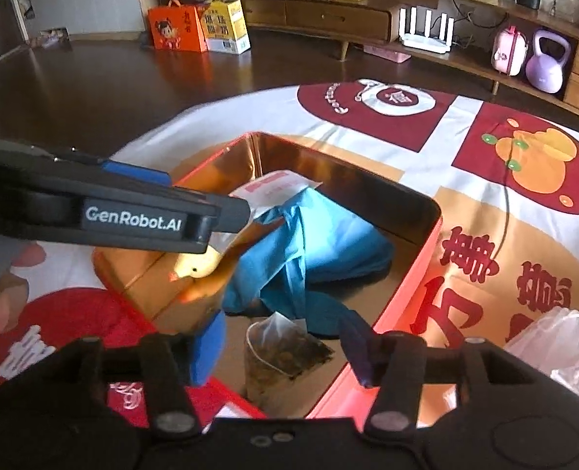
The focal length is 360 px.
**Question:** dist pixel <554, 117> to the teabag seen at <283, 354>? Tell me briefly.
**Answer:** It's about 1.646 m.

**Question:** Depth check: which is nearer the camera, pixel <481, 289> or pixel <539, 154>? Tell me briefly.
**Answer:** Pixel <481, 289>.

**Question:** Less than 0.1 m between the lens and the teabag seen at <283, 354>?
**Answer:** nope

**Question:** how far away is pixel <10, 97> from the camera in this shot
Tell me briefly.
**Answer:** Its depth is about 2.140 m.

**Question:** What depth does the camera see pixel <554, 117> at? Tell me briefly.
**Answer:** 1.220 m, roughly.

